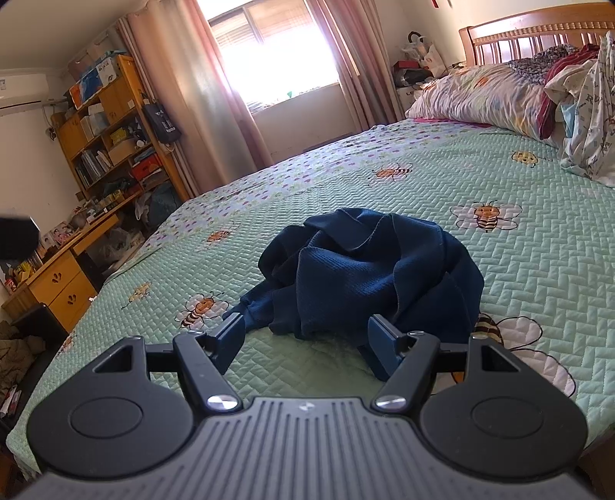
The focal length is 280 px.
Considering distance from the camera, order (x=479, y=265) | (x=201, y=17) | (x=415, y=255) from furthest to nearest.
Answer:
1. (x=201, y=17)
2. (x=479, y=265)
3. (x=415, y=255)

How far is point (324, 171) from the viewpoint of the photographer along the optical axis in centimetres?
114.6

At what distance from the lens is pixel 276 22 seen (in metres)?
2.36

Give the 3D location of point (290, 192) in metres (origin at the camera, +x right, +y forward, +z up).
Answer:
(-0.068, 1.067, 0.219)

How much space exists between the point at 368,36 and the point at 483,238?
2.42m

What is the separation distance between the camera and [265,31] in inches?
94.42

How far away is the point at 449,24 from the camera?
144.6 centimetres

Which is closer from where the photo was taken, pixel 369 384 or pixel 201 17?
pixel 369 384

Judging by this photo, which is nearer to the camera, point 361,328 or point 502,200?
point 361,328

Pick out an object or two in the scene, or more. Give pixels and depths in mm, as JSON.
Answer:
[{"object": "crumpled navy garment", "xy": [369, 269], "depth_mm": 332}, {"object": "green bee-print quilt", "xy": [499, 250], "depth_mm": 367}]

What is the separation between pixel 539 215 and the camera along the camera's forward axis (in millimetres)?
389

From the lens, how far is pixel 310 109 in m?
2.38

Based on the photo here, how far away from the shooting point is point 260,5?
7.435 ft

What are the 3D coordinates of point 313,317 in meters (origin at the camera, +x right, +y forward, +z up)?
(0.006, 0.348, -0.081)

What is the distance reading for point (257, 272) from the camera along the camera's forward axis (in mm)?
606

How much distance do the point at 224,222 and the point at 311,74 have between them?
81.32 inches

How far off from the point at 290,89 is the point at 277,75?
0.20m

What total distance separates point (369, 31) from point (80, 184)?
3.00 metres
